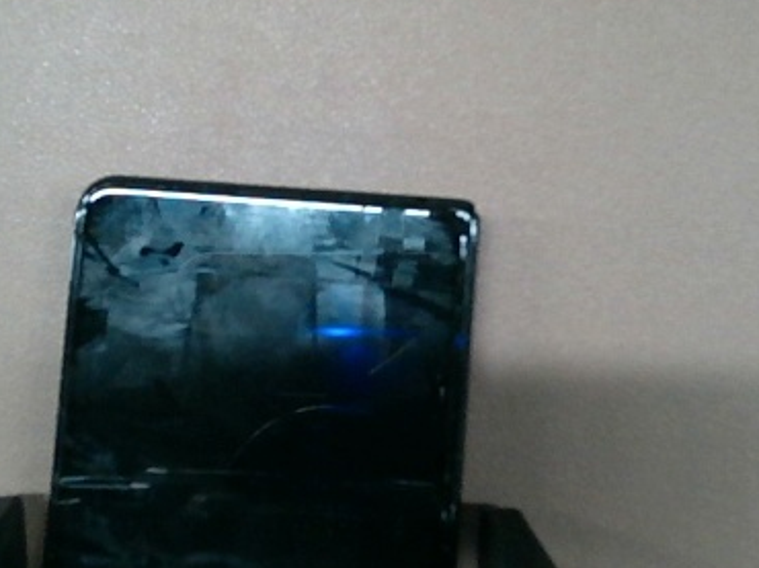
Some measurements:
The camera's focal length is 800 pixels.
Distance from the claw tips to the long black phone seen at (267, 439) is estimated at 1.4 inches.
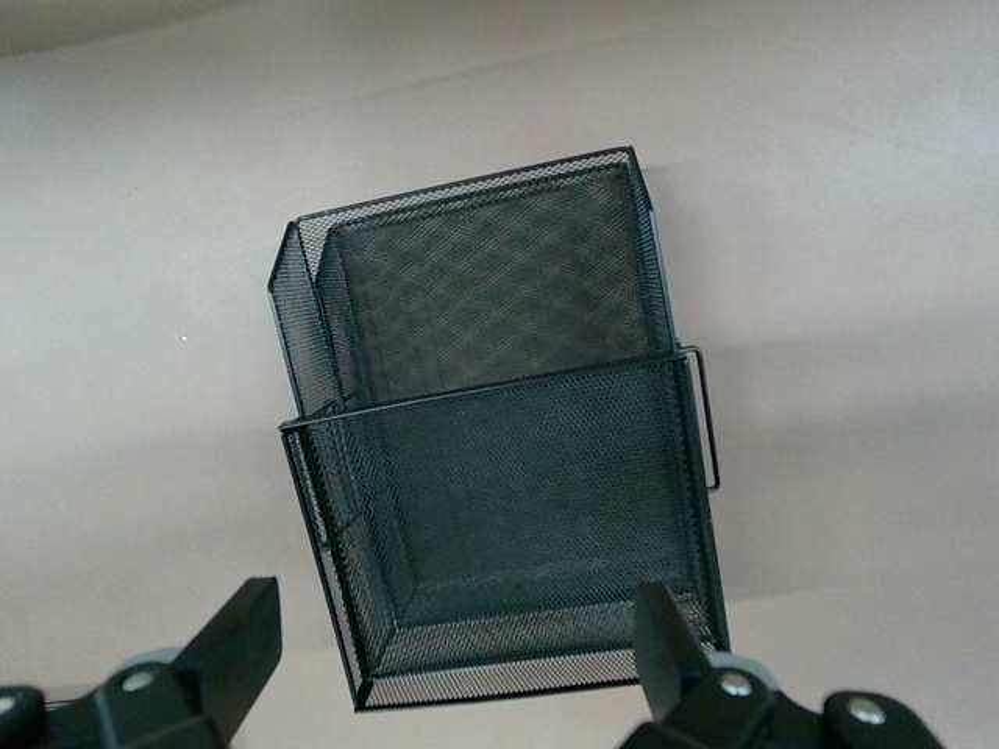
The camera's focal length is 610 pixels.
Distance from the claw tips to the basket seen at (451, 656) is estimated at 11.7 inches.
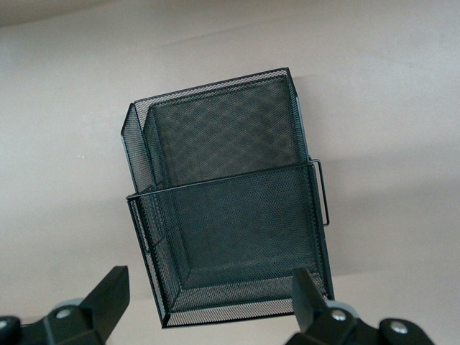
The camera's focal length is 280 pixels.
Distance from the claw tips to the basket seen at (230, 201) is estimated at 13.7 inches.
